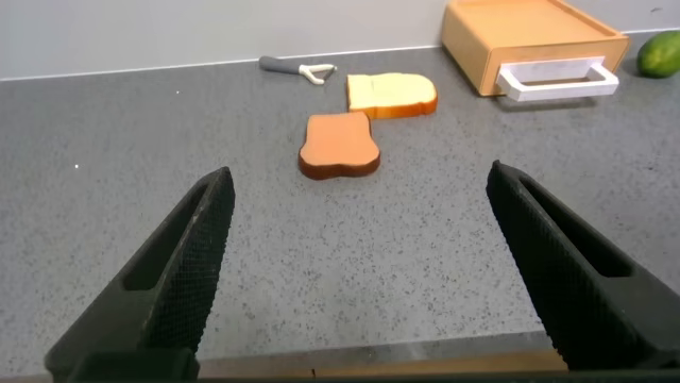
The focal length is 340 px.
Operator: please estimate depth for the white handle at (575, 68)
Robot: roughly 49.2 centimetres
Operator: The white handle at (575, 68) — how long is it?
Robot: roughly 15.5 centimetres
